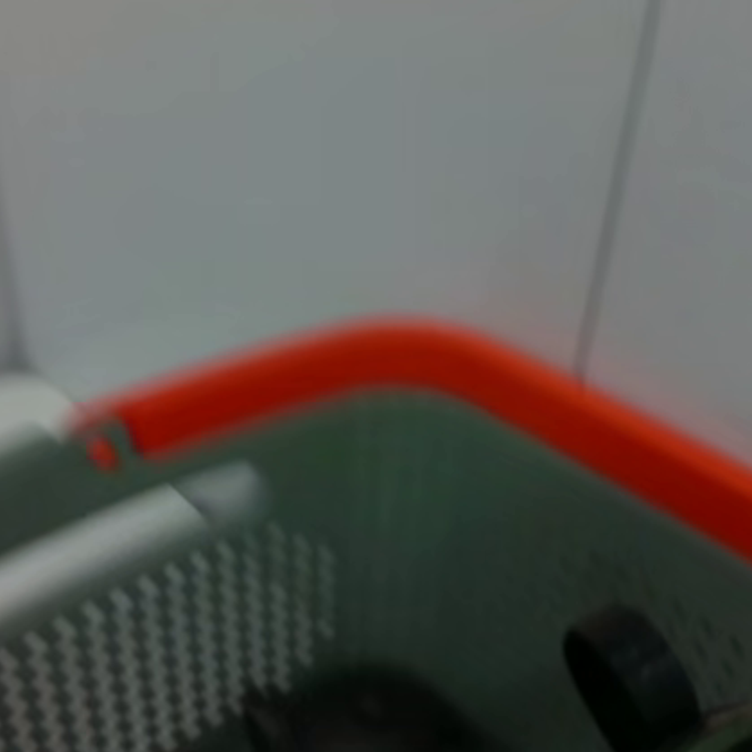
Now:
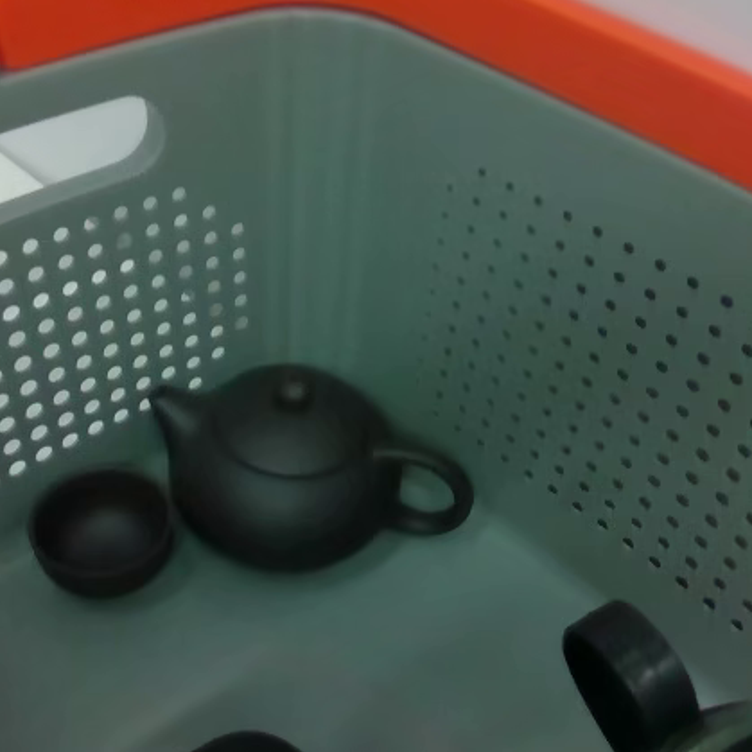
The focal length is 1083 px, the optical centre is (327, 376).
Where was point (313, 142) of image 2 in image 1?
[394, 485]
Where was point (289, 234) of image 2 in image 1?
[372, 556]
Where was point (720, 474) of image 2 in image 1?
out of view
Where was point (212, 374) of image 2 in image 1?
[299, 678]
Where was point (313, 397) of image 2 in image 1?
[389, 715]
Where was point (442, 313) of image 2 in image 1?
[511, 638]
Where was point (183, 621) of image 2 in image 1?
out of view
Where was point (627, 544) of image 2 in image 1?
out of view
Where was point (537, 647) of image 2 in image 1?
out of view
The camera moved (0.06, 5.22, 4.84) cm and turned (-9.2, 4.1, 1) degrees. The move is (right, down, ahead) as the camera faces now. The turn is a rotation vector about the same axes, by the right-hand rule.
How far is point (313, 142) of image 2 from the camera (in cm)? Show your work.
In image 1: (394, 485)
Lens distortion: small
Corrected for the turn = (394, 485) rotated by (9.2, -4.1, -1) degrees = (317, 310)
Shift in y = 310 - 142 = 168 px
Pixels from centre = 310 - 376 = -66 px
Depth = (focal length * move down - pixels from centre * move ahead) / shift = (1083 * 5.22 - (-66) * 4.84) / 168 = (5653.26 - (-319.44)) / 168 = 5972.7 / 168 = 35.6 cm
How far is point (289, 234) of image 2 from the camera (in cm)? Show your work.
In image 1: (372, 556)
Lens distortion: small
Corrected for the turn = (372, 556) rotated by (9.2, -4.1, -1) degrees = (296, 380)
Shift in y = 380 - 234 = 146 px
Pixels from centre = 380 - 376 = 4 px
Depth = (focal length * move down - pixels from centre * move ahead) / shift = (1083 * 5.22 - 4 * 4.84) / 146 = (5653.26 - 19.36) / 146 = 5633.9 / 146 = 38.6 cm
